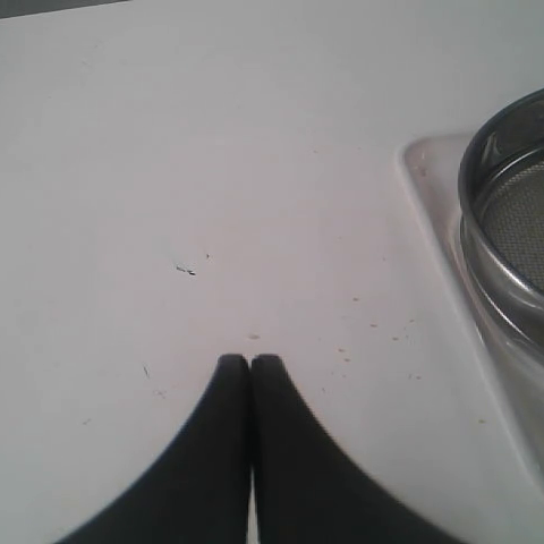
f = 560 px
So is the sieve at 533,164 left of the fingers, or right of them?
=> That's right.
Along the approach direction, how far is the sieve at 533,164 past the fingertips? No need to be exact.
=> Around 23cm forward.
